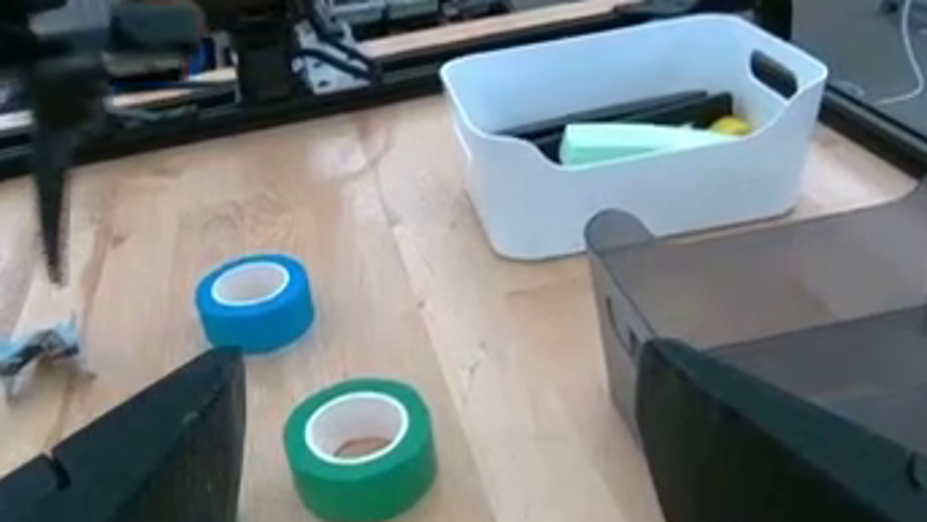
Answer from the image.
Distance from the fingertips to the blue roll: 370 mm.
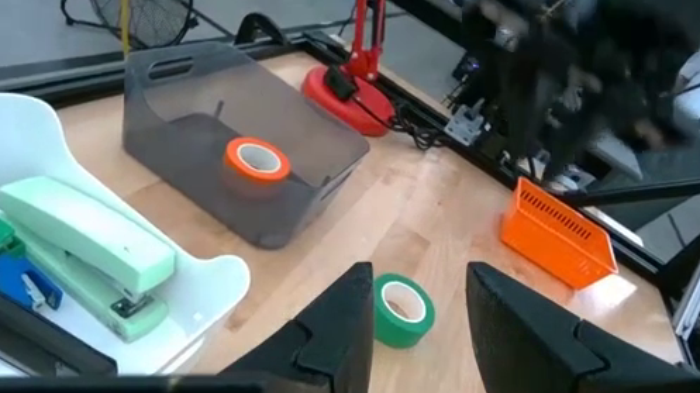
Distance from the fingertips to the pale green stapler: 229 mm.
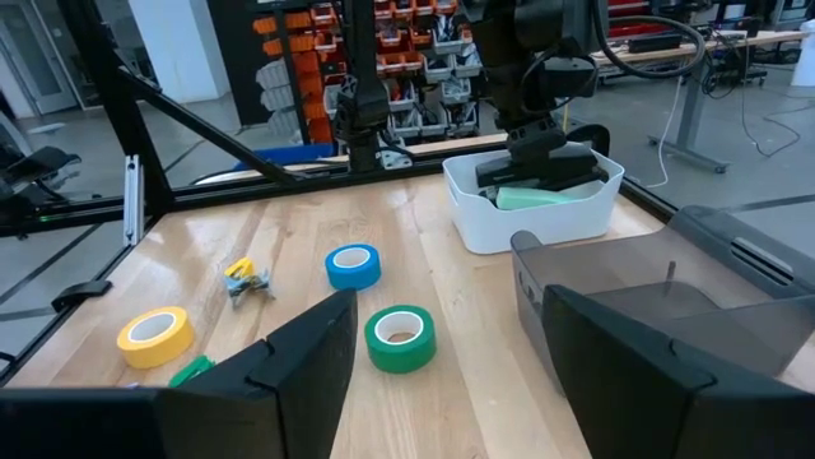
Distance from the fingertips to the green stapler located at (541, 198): 409 mm.
